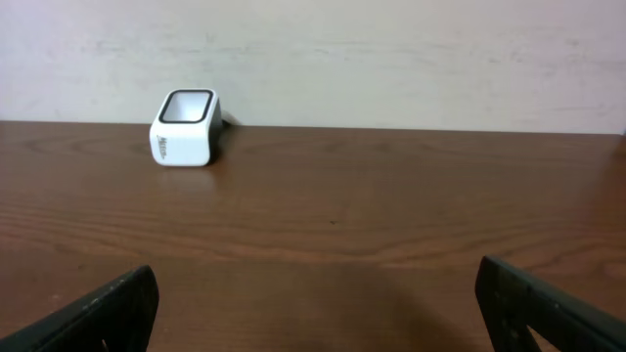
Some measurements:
> Determine if the end effector, advanced 0.8 m along its pointing direction, would still be short of the small white box-shaped barcode scanner. Write 1 for yes and 0 for no.
0
> sideways offset the small white box-shaped barcode scanner vs gripper
In meters, please.
0.183 m to the left, roughly.
